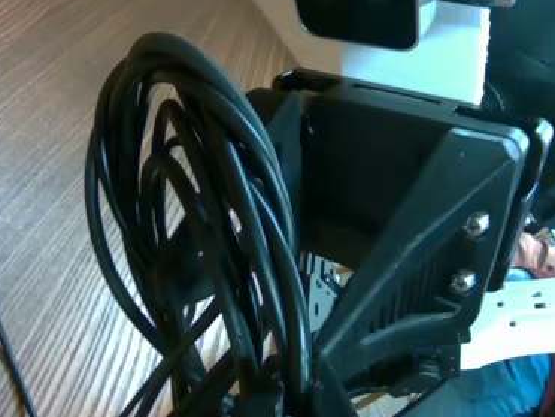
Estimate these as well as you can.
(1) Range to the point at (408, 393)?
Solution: 0.396 meters
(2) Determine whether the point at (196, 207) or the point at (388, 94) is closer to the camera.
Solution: the point at (196, 207)
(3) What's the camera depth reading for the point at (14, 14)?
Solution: 0.362 meters
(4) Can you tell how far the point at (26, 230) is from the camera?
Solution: 0.305 meters
